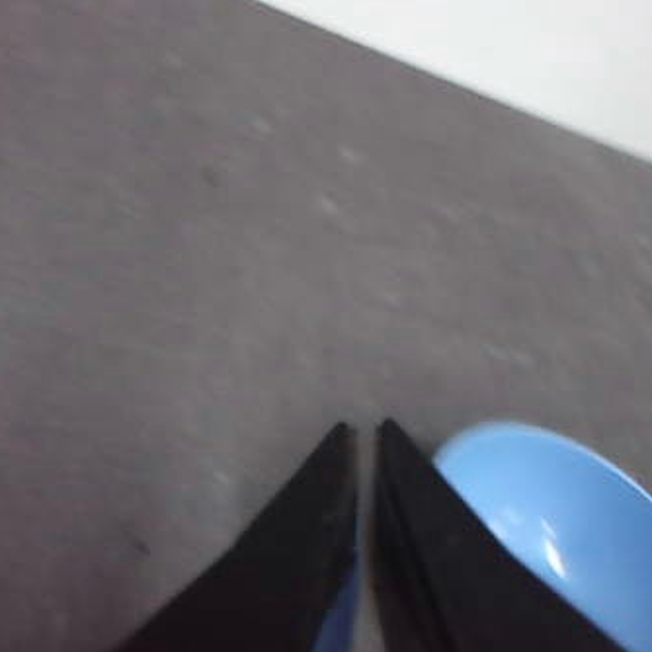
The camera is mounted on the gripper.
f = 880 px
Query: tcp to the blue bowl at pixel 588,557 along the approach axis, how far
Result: Still 8 inches.
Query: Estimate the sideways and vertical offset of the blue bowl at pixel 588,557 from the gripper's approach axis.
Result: You'd move 4 inches right and 8 inches down.
